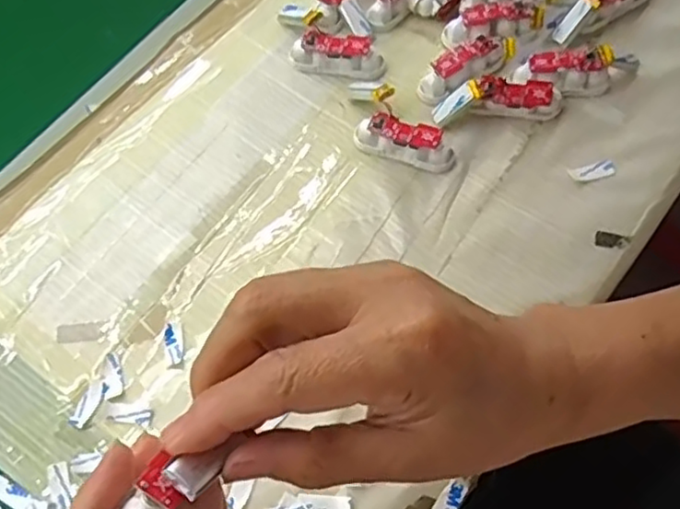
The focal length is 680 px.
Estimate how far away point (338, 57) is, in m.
0.430
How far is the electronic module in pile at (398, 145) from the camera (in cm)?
41.2
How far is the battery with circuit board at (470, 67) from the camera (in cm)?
43.0
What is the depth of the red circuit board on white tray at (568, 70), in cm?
42.4
